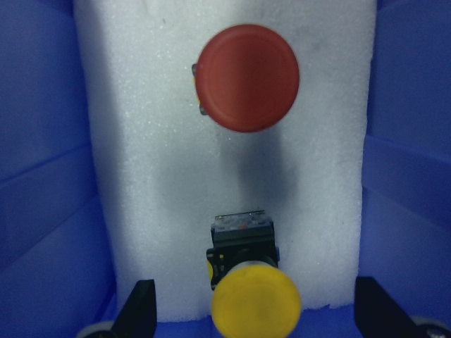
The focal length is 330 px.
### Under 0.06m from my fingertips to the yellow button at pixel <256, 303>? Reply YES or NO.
YES.

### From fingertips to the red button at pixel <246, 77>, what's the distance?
Around 0.101m.

